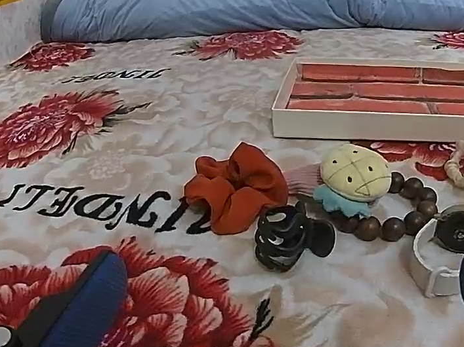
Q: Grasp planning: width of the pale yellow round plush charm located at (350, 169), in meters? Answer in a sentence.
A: The real width of the pale yellow round plush charm located at (350, 169) is roughly 0.060 m.
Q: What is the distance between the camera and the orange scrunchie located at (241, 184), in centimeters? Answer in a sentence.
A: In this image, the depth of the orange scrunchie located at (241, 184) is roughly 35.2 cm.
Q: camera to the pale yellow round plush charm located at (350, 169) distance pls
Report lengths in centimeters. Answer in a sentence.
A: From the viewpoint of this photo, the pale yellow round plush charm located at (350, 169) is 33.1 cm away.
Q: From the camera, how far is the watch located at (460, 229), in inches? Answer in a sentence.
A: Measured from the camera, the watch located at (460, 229) is 11.3 in away.
